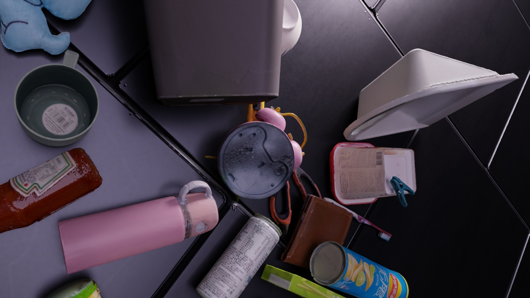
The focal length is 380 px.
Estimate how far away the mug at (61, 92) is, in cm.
45.3
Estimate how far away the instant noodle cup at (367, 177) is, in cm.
68.2
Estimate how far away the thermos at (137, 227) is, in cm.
50.2
